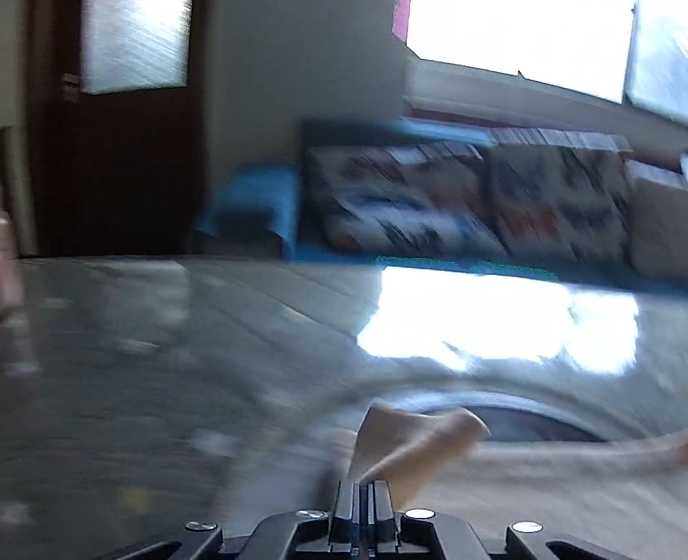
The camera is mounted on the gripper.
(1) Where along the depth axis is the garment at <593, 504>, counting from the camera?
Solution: 242 millimeters
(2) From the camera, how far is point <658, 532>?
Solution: 218 millimeters
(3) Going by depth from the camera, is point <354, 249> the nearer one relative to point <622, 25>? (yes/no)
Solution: Yes
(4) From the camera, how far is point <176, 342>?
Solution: 380 millimeters
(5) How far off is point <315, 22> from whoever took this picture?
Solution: 1730 millimeters
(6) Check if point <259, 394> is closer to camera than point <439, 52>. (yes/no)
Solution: Yes
